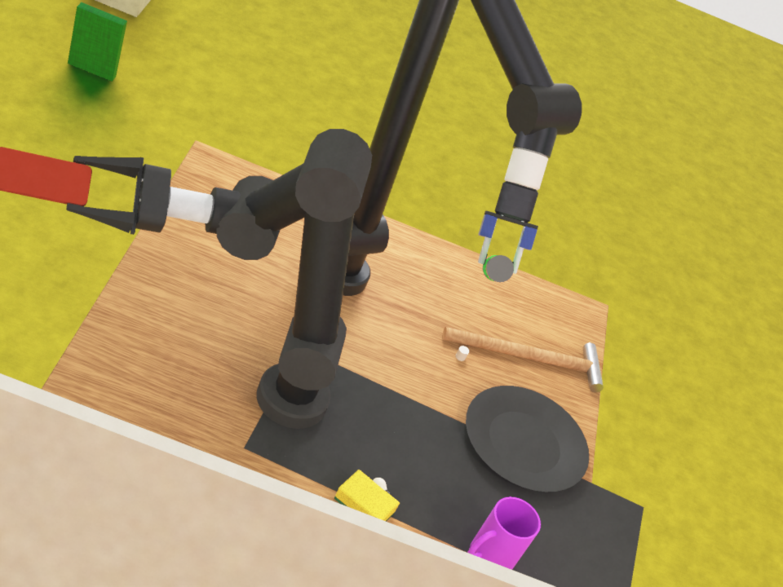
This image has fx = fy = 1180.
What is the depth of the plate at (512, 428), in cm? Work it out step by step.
Physical span ~ 24.1 cm
Edge pixels: (471, 401), (583, 476)
Apparent span = sqrt((583 - 471)**2 + (476 - 401)**2) = 135 px
Distance = focal length * physical span / apparent span = 1180 * 24.1 / 135 = 210.7 cm
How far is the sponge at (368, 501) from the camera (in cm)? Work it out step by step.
Physical span ~ 9.1 cm
Edge pixels: (345, 482), (388, 518)
Apparent span = sqrt((388 - 345)**2 + (518 - 482)**2) = 56 px
Distance = focal length * physical span / apparent span = 1180 * 9.1 / 56 = 191.8 cm
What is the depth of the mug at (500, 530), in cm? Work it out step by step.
Physical span ~ 7.7 cm
Edge pixels: (485, 520), (527, 547)
Apparent span = sqrt((527 - 485)**2 + (547 - 520)**2) = 50 px
Distance = focal length * physical span / apparent span = 1180 * 7.7 / 50 = 181.7 cm
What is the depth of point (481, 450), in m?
2.085
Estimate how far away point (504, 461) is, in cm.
209.9
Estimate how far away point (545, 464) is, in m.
2.127
